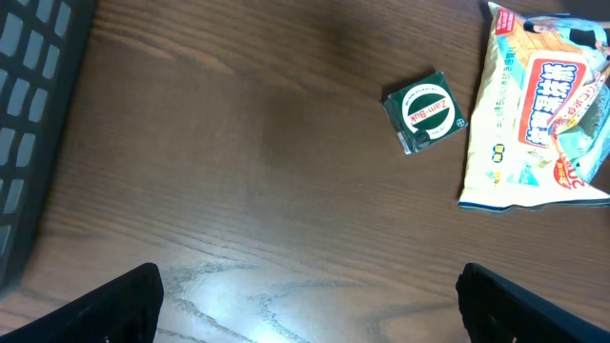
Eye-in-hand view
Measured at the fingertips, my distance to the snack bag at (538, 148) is 31 centimetres.
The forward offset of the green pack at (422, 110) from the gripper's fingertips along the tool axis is 23 centimetres.
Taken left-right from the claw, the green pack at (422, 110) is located 11 centimetres to the right.
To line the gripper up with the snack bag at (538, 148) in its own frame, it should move 22 centimetres to the right and 4 centimetres down.
